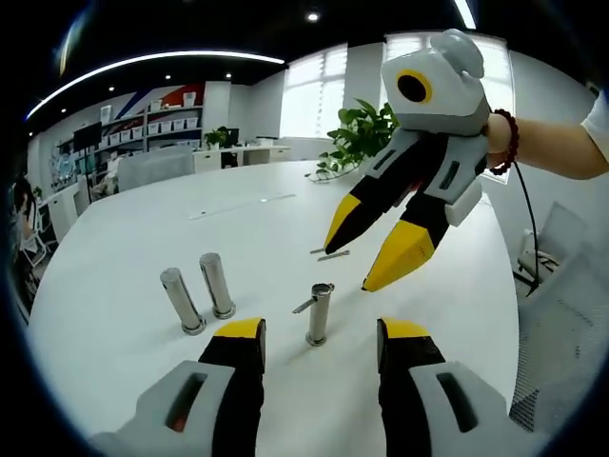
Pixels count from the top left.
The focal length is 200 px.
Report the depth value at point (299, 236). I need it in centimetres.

Approx. 33.9 cm.

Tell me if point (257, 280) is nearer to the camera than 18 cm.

Nope.

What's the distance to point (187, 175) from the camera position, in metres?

Approx. 0.790 m.

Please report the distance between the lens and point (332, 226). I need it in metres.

Approx. 0.157 m.

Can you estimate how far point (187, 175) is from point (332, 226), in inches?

Approx. 36.8 in.

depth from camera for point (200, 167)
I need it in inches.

Approx. 92.0 in.

